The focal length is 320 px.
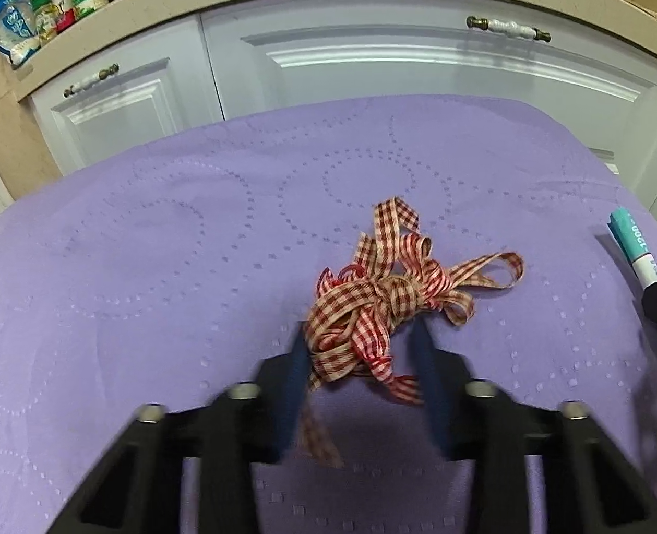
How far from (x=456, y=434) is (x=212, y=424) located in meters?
0.058

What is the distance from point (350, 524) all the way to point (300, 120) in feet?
0.908

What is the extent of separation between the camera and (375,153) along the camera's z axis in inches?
8.34

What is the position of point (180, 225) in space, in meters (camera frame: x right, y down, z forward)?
(-0.096, -0.025, 0.189)

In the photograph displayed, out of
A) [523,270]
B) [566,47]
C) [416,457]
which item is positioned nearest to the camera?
[416,457]

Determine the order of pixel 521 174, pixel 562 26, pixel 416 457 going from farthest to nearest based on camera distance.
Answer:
pixel 562 26 > pixel 521 174 > pixel 416 457

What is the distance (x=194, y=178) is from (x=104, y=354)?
14.2 cm

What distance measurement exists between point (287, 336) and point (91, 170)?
307mm

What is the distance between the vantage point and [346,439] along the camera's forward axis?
0.350 ft

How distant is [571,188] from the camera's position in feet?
0.571

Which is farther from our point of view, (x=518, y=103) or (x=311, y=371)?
(x=518, y=103)

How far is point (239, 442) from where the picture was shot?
0.063 m

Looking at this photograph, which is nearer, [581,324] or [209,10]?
[581,324]

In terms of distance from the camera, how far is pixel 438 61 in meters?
0.333

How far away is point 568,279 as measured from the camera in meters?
0.132

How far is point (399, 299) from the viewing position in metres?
0.112

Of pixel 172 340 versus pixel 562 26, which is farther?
pixel 562 26

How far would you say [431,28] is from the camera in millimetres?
297

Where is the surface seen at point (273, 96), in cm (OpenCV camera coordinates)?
(-8.1, -23.2, 39.3)

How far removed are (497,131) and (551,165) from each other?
2.23 inches

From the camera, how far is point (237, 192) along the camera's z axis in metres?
0.202

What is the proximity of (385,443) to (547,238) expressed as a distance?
139 mm

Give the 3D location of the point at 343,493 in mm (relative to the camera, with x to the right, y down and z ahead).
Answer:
(3, 81, 94)
